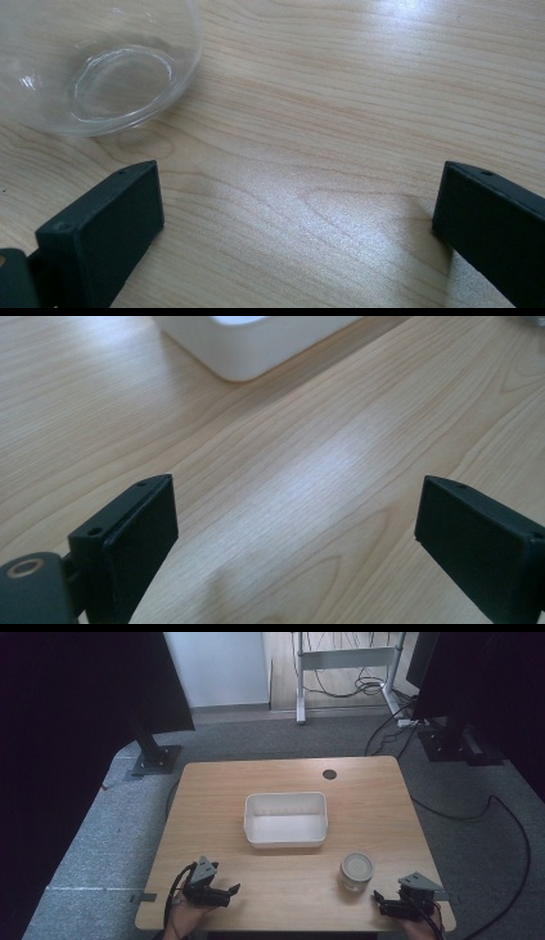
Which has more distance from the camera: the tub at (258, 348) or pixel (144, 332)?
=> pixel (144, 332)
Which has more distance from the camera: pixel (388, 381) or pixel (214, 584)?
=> pixel (388, 381)
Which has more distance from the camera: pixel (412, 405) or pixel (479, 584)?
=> pixel (412, 405)
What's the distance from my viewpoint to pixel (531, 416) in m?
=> approximately 0.190 metres
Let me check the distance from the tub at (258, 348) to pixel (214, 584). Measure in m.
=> approximately 0.141 metres
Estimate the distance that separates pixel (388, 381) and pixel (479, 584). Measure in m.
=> approximately 0.170 metres
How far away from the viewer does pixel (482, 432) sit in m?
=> approximately 0.182 metres
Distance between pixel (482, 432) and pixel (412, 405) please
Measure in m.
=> approximately 0.046 metres
